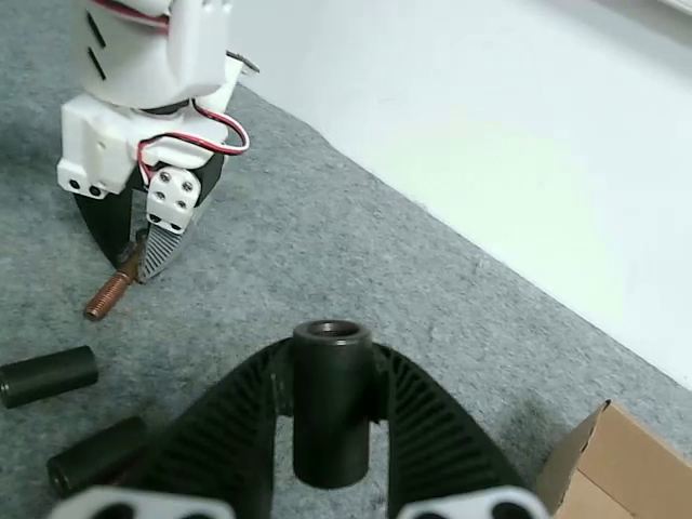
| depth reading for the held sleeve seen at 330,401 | 11.4 centimetres |
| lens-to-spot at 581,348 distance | 39.5 centimetres |
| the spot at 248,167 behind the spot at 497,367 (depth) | 7.9 centimetres |
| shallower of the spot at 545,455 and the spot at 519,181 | The spot at 545,455 |
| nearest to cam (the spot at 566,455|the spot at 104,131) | The spot at 104,131 |
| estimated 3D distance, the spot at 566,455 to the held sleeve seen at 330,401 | 19.2 centimetres |
